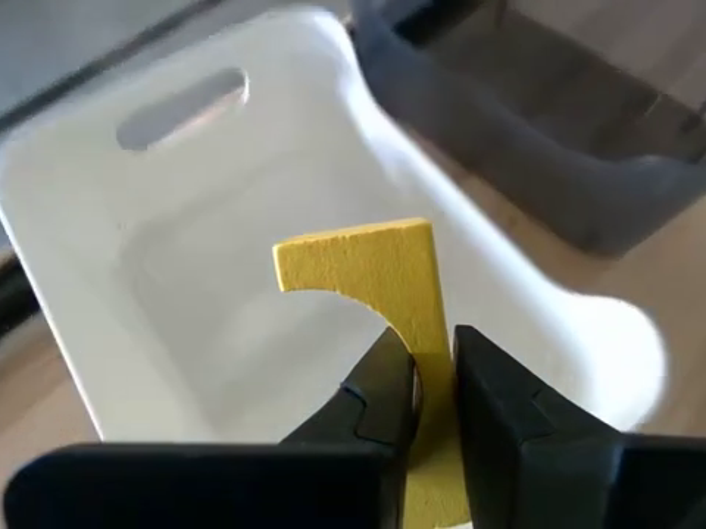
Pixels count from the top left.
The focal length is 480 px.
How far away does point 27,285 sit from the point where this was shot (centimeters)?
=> Looks like 22.6 centimeters.
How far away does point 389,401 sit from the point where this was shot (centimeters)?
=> Looks like 7.1 centimeters.
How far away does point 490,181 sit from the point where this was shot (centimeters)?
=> Looks like 24.7 centimeters.
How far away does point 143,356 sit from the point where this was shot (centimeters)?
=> Looks like 21.7 centimeters.
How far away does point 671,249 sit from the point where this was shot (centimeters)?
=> Looks like 22.7 centimeters.
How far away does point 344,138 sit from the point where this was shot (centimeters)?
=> Looks like 24.4 centimeters.
